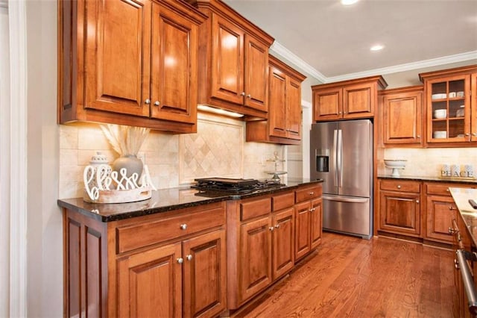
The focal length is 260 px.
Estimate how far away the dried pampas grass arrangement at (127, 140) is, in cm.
181.0
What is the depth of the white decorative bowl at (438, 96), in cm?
380.8
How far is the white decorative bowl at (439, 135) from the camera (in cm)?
380.3
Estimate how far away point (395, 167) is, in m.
4.19
